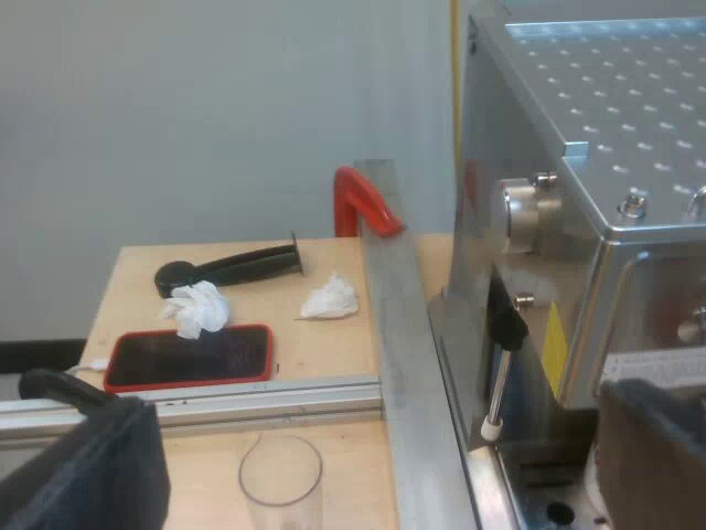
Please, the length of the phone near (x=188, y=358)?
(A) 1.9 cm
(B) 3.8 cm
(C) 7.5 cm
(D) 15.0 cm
(D)
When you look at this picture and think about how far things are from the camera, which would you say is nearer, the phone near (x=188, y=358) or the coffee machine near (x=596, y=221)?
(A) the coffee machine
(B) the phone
(A)
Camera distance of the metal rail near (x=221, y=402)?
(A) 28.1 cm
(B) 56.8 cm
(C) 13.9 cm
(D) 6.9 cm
(B)
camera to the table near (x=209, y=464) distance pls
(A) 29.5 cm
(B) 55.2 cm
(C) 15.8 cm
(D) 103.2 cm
(B)
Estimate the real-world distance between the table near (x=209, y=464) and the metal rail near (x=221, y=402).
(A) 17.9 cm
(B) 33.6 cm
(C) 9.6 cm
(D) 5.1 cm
(D)
